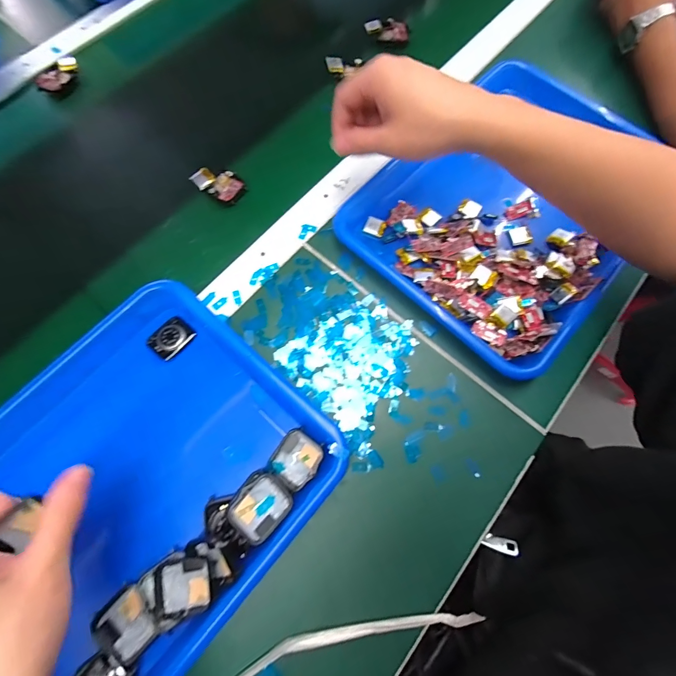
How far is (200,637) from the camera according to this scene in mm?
276

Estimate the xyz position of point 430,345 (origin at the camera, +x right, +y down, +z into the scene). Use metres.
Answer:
(0.091, 0.006, 0.347)

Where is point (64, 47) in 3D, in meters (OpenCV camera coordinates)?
(-0.360, -0.386, 0.467)

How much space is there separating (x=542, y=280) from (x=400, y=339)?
151 millimetres

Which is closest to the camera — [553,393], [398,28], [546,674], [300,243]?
[546,674]

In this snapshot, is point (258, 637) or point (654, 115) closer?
point (258, 637)

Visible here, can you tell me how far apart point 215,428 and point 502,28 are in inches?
24.87

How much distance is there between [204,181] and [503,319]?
347 millimetres

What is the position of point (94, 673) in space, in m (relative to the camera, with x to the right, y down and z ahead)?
(-0.174, 0.240, 0.283)

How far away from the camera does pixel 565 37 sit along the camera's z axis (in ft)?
1.538

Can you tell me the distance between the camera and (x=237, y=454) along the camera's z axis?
0.447 meters

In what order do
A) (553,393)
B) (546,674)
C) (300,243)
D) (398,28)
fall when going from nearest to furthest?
(546,674)
(553,393)
(300,243)
(398,28)

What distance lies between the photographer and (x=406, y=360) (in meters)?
0.344

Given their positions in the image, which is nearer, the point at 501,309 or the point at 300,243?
the point at 501,309

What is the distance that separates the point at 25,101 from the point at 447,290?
0.602 meters

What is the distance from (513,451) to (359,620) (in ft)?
0.609

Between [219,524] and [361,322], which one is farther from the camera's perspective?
[361,322]

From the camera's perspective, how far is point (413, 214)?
0.371 meters

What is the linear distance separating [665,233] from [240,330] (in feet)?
1.176

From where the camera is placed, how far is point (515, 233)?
0.364 m

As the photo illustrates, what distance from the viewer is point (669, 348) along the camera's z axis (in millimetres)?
253

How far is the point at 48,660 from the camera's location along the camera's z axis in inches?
8.23

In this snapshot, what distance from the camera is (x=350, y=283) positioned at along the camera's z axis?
368mm
